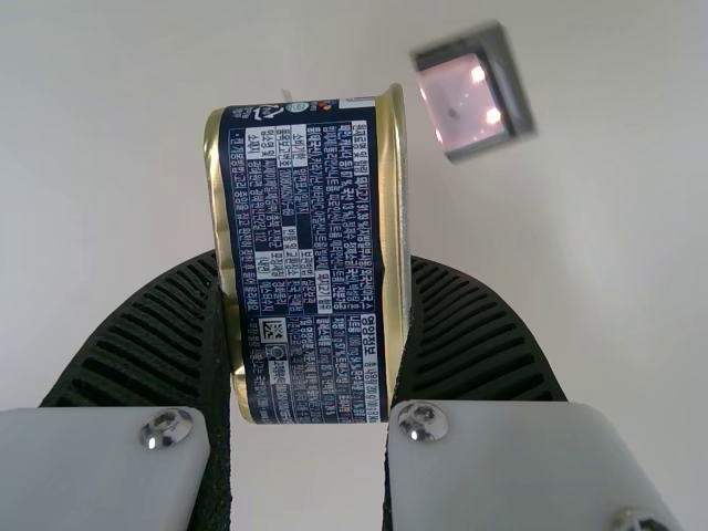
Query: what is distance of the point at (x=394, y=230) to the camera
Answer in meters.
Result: Approximately 0.098 m
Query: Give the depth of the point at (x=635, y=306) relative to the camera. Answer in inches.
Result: Approximately 9.6 in
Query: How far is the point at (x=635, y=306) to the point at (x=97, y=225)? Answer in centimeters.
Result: Approximately 29.8 cm
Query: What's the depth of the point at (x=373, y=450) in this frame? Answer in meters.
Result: Approximately 0.242 m
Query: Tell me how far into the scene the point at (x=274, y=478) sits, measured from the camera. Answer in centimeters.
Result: Approximately 24.0 cm
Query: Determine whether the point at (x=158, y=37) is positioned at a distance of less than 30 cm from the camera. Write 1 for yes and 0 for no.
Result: 1
